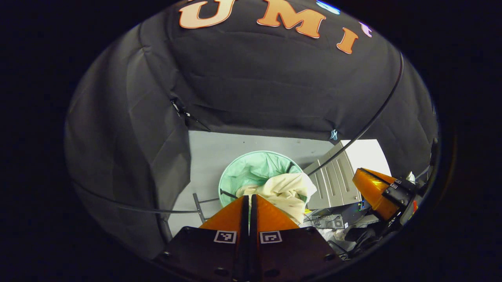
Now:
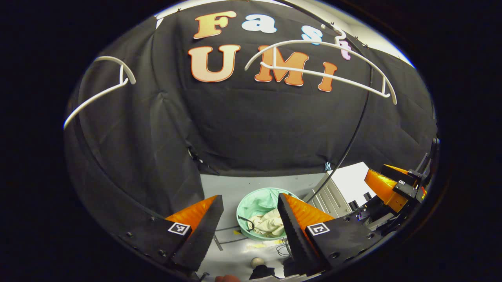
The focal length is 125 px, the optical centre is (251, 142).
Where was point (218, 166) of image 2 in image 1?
[209, 120]
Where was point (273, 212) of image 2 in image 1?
[268, 184]
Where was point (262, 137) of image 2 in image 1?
[263, 88]
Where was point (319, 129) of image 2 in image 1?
[331, 90]
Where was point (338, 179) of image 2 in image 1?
[350, 154]
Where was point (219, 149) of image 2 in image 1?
[209, 102]
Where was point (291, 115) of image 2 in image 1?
[301, 66]
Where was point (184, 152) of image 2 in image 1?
[166, 107]
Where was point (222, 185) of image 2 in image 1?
[213, 143]
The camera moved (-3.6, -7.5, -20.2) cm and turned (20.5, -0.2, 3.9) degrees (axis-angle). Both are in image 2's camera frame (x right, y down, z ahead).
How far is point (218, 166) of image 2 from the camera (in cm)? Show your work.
Match in image 1: (209, 120)
Lens distortion: small
With the camera's turn undone = (209, 120) rotated by (-20.5, 0.2, -3.9) degrees = (209, 168)
Disparity in x = 209 − 218 = -9 px, too small to triangulate
Depth by eye ≈ 130.5 cm
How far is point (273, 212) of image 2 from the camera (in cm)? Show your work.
Match in image 1: (268, 184)
Lens distortion: too large to triangulate
Depth by eye ≈ 78.2 cm
